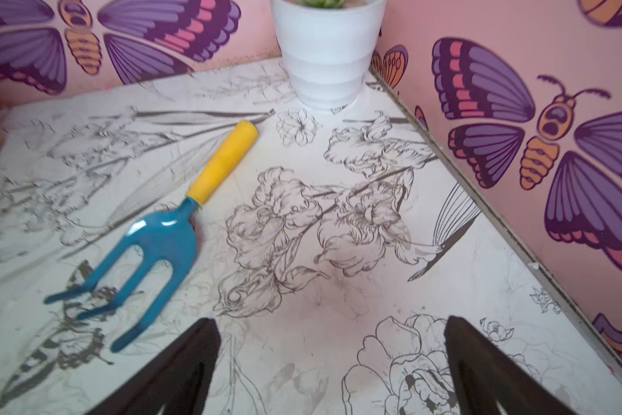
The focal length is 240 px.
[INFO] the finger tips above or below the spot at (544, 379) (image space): Above.
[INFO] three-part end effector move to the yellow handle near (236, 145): Left 10 cm, up 2 cm, forward 19 cm.
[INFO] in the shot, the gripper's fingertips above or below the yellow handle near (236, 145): Below.
